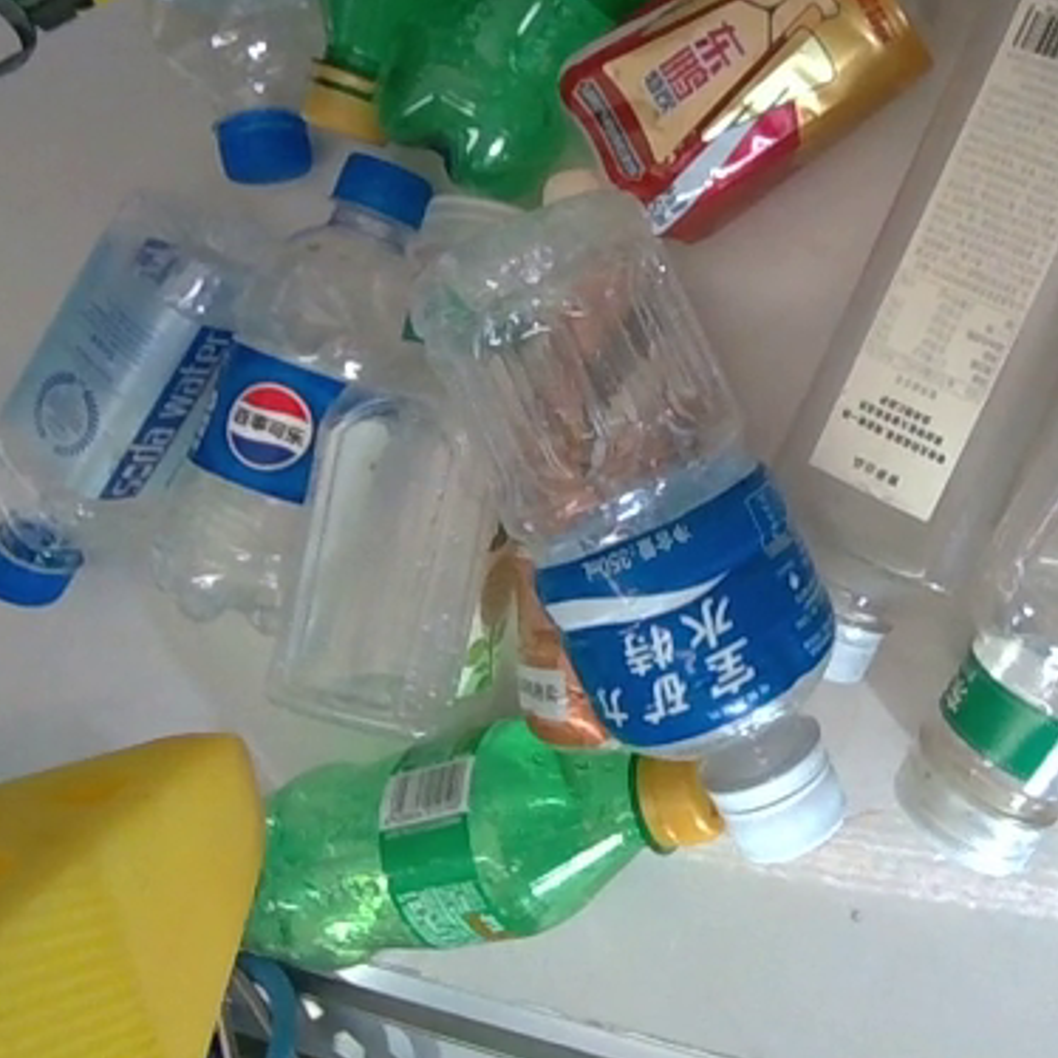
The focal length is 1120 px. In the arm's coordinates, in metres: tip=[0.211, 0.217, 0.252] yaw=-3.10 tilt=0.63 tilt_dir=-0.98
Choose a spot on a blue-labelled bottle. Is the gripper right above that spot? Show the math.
Blue-labelled bottle: at (686, 598)
Going straight down, the gripper lands at: (976, 580)
Offset right in the image: about -0.055 m
Offset up in the image: about -0.001 m
Image right, in the arm's axes = (cos(yaw), sin(yaw)) = (cos(-3.10), sin(-3.10)) = (-0.999, -0.042)
Image up, in the arm's axes = (-sin(yaw), cos(yaw)) = (0.042, -0.999)
Move = offset right * image right + offset up * image up = -0.055 * (-0.999, -0.042) + (-0.001) * (0.042, -0.999) = (0.055, 0.003) m
Target = tip + move = (0.211, 0.217) + (0.055, 0.003) = (0.266, 0.220) m
Length of the move = sqrt(0.055^2 + 0.003^2) = 0.055 m
Lined up (within 0.02 m)? 0.055 >= 0.02, so no
